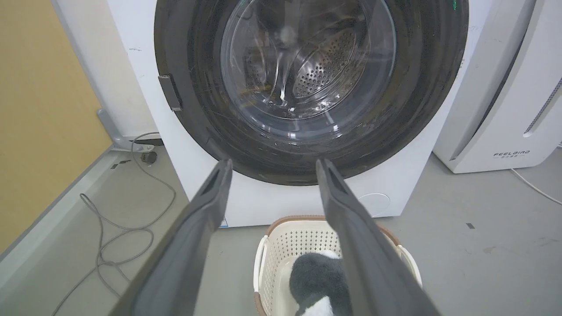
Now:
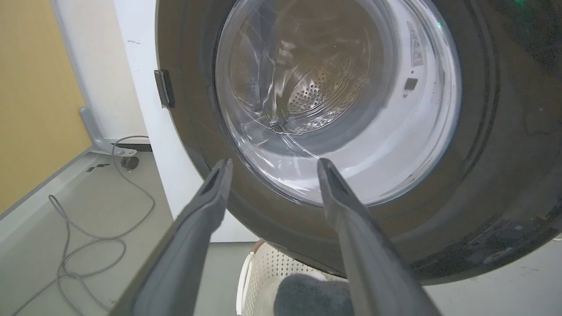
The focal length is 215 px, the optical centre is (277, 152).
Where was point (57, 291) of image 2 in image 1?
[98, 278]
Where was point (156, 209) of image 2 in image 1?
[177, 198]
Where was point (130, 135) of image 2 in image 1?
[147, 132]
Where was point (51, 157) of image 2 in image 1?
[77, 159]
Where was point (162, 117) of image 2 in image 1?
[171, 118]
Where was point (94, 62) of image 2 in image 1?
[103, 65]
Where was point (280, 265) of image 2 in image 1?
[294, 245]
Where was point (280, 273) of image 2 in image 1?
[295, 252]
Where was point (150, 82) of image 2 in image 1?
[156, 86]
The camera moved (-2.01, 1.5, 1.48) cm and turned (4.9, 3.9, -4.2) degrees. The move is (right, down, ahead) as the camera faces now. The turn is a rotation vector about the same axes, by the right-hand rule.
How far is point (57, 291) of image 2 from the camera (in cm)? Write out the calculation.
Same point in image 1: (98, 278)
Lens distortion: too large to triangulate
Estimated depth ~ 49.4 cm
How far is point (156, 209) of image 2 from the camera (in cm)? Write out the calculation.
Same point in image 1: (177, 198)
Lens distortion: small
Corrected for the turn = (177, 198) rotated by (-4.9, -3.9, 4.2) degrees = (152, 211)
Disparity in x = 152 - 156 = -4 px, too small to triangulate
Estimated depth ~ 73.4 cm
